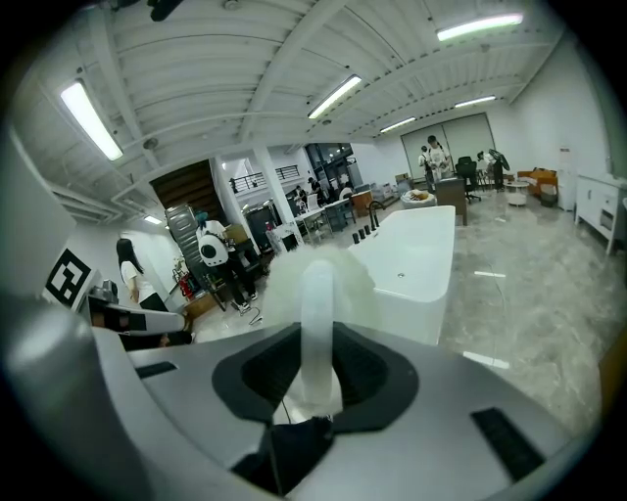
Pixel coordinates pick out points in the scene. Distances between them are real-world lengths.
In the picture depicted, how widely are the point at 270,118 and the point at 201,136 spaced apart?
1358 mm

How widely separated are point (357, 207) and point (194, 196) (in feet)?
15.40

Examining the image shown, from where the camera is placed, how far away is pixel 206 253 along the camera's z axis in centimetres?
160.3

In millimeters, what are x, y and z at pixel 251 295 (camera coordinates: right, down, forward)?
(-1025, 668, 2136)

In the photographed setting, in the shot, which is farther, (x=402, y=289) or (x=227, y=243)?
(x=227, y=243)

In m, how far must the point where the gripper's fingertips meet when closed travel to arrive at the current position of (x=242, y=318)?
2.11

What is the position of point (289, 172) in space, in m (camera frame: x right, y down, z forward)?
(-1.761, -4.984, 8.567)

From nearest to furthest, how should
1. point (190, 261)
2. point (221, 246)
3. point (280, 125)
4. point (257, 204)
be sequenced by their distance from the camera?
1. point (221, 246)
2. point (190, 261)
3. point (280, 125)
4. point (257, 204)

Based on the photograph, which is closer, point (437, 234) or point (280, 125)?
point (437, 234)

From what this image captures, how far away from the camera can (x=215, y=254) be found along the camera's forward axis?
1.65 meters

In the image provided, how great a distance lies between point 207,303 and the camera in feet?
7.54

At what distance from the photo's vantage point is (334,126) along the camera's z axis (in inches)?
133.87

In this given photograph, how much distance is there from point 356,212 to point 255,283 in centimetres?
382.9

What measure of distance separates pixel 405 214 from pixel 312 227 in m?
2.66

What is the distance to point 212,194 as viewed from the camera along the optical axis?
3242 millimetres

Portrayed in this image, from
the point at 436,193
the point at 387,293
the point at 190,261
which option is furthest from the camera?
the point at 190,261

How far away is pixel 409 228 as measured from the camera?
1.58 m

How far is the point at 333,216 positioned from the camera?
13.177ft

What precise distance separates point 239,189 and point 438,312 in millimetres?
10036

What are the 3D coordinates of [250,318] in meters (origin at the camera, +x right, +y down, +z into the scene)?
(-0.861, 0.853, 1.711)

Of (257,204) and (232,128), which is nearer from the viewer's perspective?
(232,128)

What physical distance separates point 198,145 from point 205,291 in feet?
9.04

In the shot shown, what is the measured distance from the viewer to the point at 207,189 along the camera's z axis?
9.867 ft

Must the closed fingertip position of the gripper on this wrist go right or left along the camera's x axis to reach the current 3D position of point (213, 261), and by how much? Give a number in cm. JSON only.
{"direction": "left", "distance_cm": 132.0}

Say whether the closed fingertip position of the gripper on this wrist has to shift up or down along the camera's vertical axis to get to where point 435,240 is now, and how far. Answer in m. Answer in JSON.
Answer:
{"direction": "up", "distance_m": 0.184}

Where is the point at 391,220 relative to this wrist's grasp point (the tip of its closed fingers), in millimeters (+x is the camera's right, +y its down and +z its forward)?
(825, -401, 1421)

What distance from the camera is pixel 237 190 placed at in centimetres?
794.9
